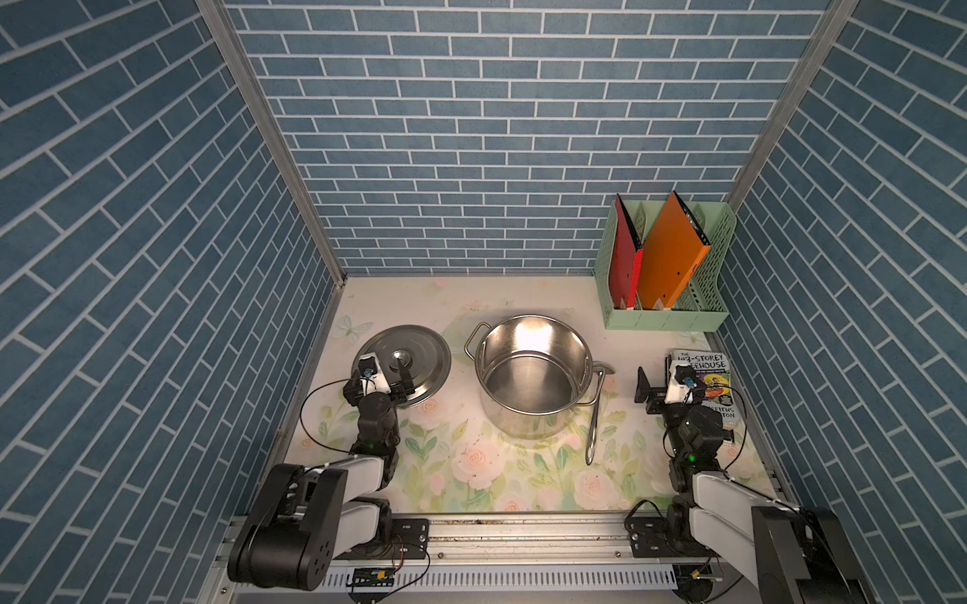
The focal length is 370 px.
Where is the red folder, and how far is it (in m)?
(624, 293), 1.028 m
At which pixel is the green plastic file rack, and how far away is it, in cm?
(700, 305), 115.2 cm
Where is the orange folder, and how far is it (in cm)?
(672, 251), 101.0 cm
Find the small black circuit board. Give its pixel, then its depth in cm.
(382, 578), 72.4 cm
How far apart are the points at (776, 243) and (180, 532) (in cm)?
136.9
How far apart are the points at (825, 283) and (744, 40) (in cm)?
52.8
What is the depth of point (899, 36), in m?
0.63
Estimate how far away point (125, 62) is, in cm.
54.8
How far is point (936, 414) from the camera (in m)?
0.57
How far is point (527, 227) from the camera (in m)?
1.12
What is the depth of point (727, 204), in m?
1.05
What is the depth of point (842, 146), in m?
0.73
